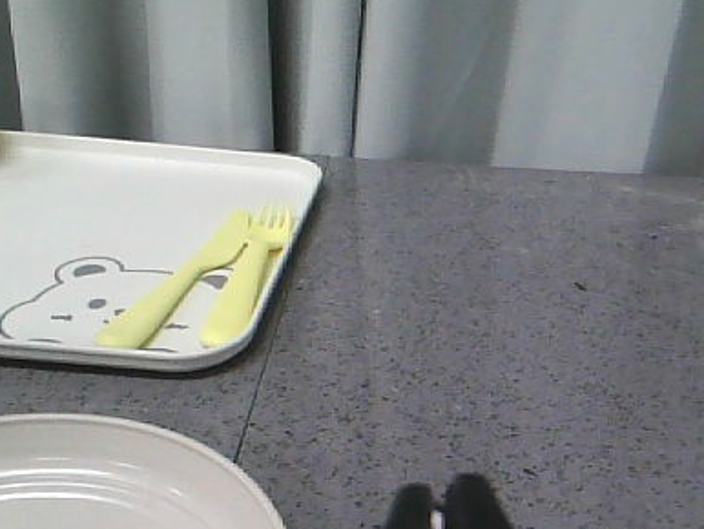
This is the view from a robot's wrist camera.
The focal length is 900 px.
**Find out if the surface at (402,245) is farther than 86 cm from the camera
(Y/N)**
N

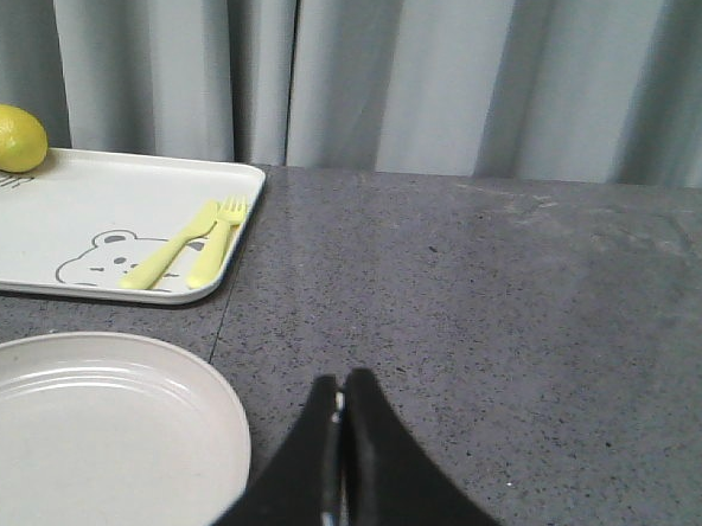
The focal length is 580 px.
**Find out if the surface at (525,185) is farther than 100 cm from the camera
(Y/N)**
N

